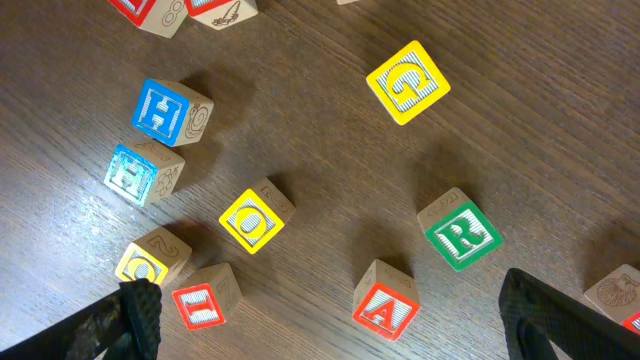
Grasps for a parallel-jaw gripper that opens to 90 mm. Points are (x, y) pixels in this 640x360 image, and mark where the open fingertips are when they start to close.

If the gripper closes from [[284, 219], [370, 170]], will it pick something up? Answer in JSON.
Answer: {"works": false, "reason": "finger_hits_object"}

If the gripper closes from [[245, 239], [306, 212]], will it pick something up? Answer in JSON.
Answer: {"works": true}

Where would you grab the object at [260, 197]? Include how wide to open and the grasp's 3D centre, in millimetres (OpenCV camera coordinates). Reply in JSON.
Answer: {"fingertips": [[243, 150], [283, 264]], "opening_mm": 80, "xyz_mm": [-37, 19, 214]}

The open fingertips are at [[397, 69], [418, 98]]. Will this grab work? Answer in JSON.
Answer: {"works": false, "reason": "too_narrow"}

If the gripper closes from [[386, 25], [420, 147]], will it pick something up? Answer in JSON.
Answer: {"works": true}

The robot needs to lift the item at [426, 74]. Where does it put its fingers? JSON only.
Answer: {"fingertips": [[365, 116], [445, 55]]}

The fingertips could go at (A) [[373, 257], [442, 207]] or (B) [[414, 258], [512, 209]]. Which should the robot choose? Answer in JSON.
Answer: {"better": "B", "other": "finger_hits_object"}

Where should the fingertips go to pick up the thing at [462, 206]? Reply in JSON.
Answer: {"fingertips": [[416, 246], [491, 195]]}

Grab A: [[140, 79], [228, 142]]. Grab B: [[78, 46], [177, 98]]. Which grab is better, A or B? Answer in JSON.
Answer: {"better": "A", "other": "finger_hits_object"}

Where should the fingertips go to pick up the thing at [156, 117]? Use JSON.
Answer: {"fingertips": [[132, 91], [235, 136]]}

